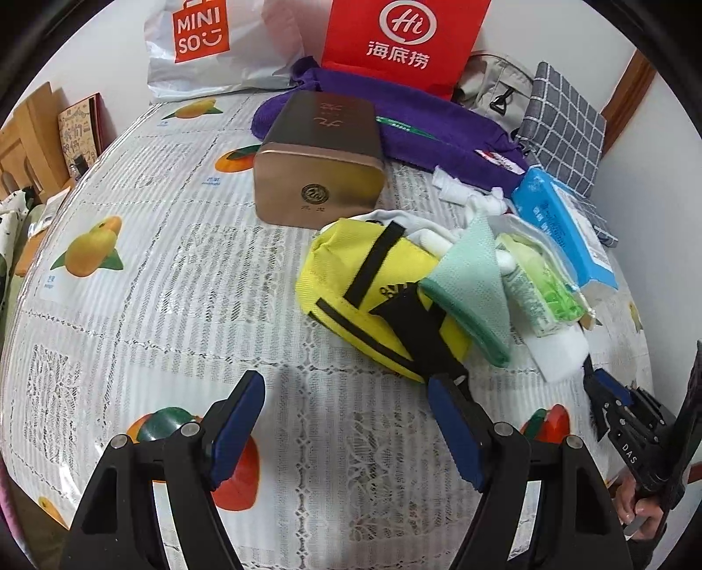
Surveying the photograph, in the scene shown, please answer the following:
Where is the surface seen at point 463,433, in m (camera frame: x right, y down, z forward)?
(0.038, 0.042, 0.075)

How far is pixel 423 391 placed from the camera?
151 millimetres

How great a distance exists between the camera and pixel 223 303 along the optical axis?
150 millimetres

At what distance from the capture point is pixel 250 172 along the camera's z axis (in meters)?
0.21

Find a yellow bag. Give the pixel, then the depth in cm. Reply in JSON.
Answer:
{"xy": [364, 303], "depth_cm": 14.4}

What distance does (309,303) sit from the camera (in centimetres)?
13.8

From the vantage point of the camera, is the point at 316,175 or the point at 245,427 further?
the point at 316,175

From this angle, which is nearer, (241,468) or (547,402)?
(241,468)

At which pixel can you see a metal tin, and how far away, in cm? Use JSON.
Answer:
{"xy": [320, 176], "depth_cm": 14.8}

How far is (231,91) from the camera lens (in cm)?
27.5

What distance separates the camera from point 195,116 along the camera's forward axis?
0.24 m

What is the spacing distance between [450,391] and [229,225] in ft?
0.58

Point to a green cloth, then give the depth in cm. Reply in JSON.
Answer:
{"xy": [472, 303], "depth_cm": 13.3}

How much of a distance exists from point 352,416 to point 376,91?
0.43 meters

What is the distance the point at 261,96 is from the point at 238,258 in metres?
0.30

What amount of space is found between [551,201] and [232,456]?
332 millimetres

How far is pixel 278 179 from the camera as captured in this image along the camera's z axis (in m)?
0.15

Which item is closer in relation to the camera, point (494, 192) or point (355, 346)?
point (355, 346)

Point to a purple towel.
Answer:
(430,132)

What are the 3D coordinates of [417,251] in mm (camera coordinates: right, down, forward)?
(44, -33, 162)

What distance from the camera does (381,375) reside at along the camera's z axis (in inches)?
5.94
